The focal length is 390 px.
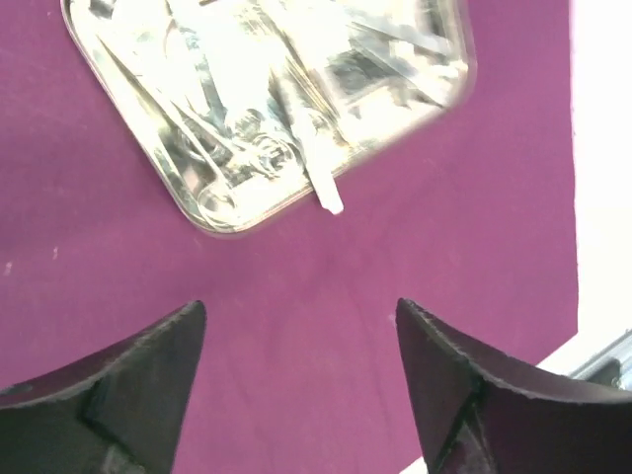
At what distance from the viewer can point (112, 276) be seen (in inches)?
9.06

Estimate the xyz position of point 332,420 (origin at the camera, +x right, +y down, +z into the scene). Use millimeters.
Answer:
(9, 160, 341)

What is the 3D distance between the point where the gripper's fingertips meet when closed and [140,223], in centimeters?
13.5

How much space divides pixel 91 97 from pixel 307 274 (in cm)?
17.5

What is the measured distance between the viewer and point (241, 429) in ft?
0.98

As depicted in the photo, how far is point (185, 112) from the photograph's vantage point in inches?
8.77

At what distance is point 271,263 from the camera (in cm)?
27.5

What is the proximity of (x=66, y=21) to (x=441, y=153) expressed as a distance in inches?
10.46

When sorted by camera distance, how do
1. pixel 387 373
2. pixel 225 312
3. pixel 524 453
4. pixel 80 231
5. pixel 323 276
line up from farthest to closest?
pixel 387 373 → pixel 323 276 → pixel 225 312 → pixel 80 231 → pixel 524 453

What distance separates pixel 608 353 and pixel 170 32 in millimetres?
676

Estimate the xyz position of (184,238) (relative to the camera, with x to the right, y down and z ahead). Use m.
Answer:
(-0.088, -0.001, 0.244)

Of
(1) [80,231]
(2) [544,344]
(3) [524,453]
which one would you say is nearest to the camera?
(3) [524,453]

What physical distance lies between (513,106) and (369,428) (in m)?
0.33

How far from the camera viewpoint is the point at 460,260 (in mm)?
364

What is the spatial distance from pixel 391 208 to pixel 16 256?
248 mm

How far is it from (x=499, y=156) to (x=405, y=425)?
27.9cm

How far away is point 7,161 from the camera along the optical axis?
0.20m

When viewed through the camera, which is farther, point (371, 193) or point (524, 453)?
point (371, 193)

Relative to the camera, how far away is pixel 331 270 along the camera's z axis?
300 millimetres

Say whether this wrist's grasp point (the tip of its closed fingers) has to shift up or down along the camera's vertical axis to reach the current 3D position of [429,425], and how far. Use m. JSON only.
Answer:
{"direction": "down", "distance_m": 0.027}

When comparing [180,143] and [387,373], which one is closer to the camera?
[180,143]

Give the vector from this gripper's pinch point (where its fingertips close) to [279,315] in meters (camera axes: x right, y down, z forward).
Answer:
(-0.024, 0.032, 0.141)

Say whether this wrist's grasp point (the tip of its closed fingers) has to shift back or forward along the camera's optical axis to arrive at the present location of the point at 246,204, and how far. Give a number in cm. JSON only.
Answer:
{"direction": "forward", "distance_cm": 10.4}

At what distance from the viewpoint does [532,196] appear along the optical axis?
1.286 feet

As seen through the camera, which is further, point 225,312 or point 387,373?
point 387,373

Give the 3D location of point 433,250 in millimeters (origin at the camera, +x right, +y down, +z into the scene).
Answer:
(99, 9, 344)

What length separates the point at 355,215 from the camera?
0.30 metres
